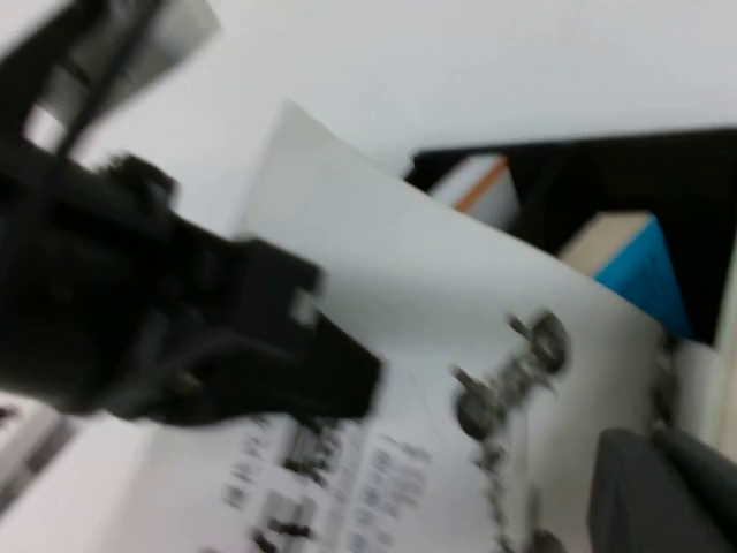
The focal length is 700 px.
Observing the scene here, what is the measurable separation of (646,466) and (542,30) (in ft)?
0.925

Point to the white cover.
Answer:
[462,345]

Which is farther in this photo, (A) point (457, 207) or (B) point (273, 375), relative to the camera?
(A) point (457, 207)

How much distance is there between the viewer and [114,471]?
66.6 cm

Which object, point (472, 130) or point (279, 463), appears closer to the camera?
point (279, 463)

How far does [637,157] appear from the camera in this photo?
0.336 m

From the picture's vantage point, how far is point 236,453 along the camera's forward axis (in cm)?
20.8

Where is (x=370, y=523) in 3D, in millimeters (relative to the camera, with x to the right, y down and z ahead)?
(1, 71, 214)

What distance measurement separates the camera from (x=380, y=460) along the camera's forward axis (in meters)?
0.218

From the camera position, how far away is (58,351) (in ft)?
0.497

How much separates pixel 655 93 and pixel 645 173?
37 millimetres

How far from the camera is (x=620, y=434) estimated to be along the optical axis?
0.112m

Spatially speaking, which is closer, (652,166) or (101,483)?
(652,166)

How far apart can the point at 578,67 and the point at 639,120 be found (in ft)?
0.129

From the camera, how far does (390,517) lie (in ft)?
0.707

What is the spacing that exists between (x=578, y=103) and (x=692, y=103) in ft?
0.168

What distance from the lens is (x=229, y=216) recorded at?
0.489m

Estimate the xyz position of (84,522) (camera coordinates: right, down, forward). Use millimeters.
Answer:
(-250, 205, 626)
